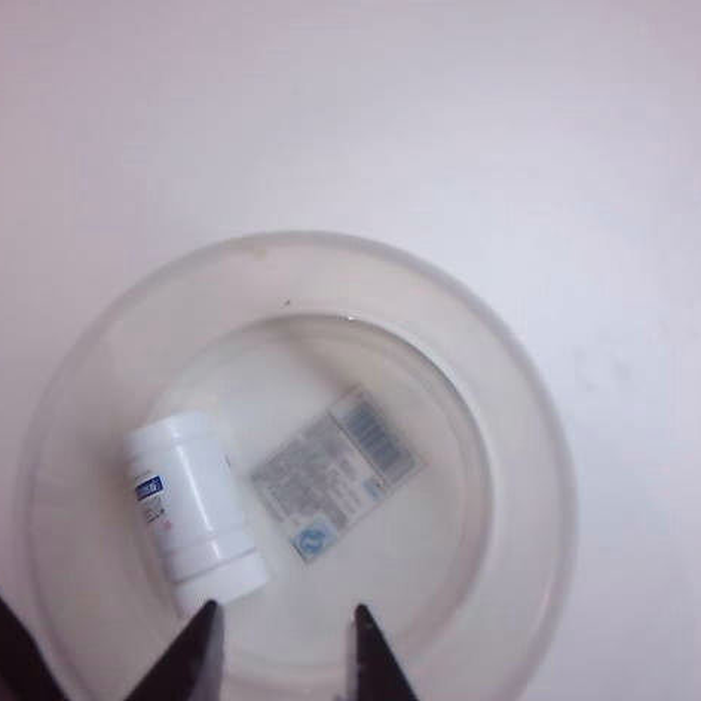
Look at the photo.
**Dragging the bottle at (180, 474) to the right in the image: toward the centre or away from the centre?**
toward the centre

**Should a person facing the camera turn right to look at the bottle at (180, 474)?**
yes

